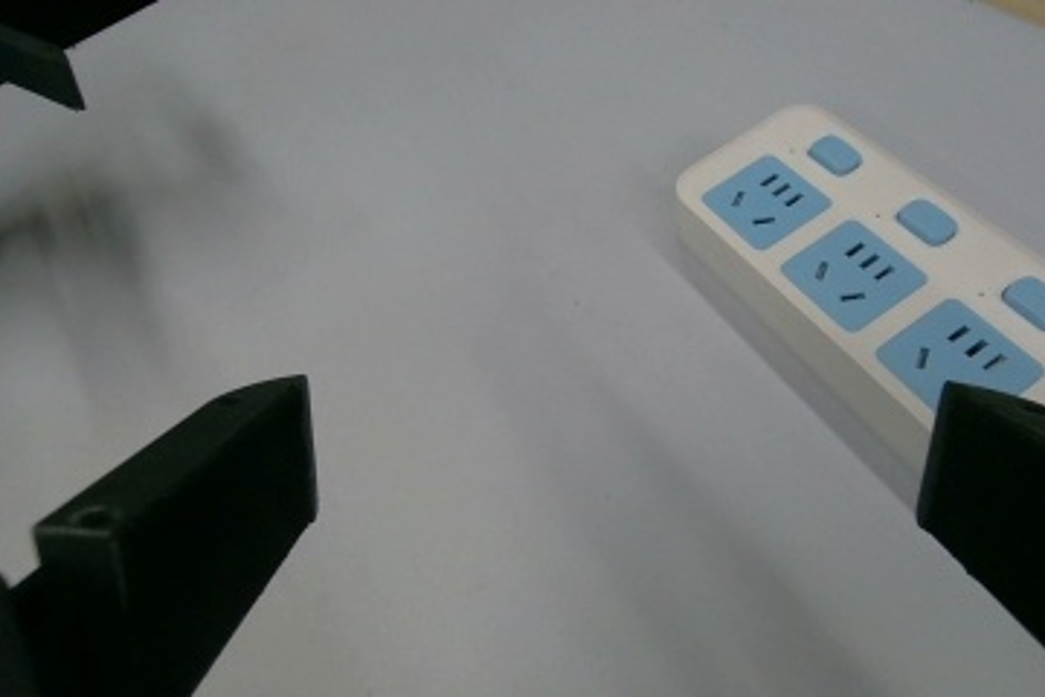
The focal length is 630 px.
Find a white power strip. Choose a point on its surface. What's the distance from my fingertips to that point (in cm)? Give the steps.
Where the fingertips would meet: pixel (600, 385), depth ≈ 11.2 cm
White power strip: pixel (912, 303), depth ≈ 20.0 cm
Forward = object depth - fingertip depth = 20.0 - 11.2 = 8.8 cm
Right of the fingertips ≈ 10.6 cm
Down from the fingertips ≈ -2.1 cm
Straight-line distance = √(forward² + right² + down²) = √(8.8² + 10.6² + (-2.1)²) = 13.9 cm
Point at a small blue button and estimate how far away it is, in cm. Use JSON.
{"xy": [1031, 297], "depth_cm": 19.1}
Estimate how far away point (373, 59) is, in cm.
36.9
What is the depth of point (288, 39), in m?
0.40
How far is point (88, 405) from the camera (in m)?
0.29
